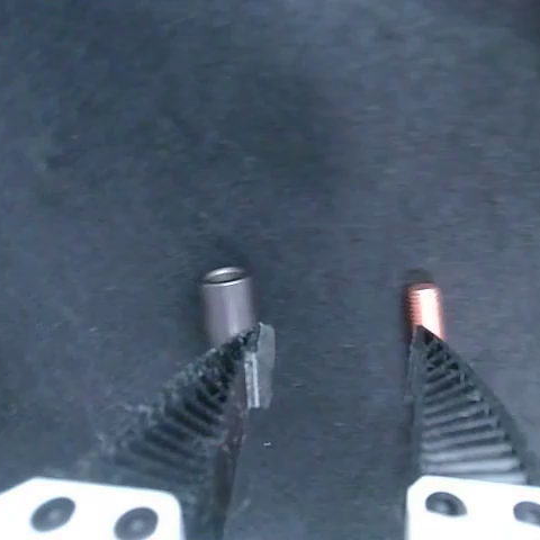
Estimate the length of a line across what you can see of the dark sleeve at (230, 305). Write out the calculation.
True span ≈ 1.8 cm
Edges: (203, 309), (253, 302)
Span in the image = sqrt((253 - 203)^2 + (309 - 302)^2) = 50 px
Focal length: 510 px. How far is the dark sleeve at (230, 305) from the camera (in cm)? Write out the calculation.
Depth = focal length * true span / span in the image = 510 * 1.8 / 50 = 18.4 cm
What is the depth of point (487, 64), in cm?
15.3
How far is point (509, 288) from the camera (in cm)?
17.2
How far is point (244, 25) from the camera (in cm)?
15.8
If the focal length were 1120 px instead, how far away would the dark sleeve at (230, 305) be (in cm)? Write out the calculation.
Depth = focal length * true span / span in the image = 1120 * 1.8 / 50 = 40.3 cm
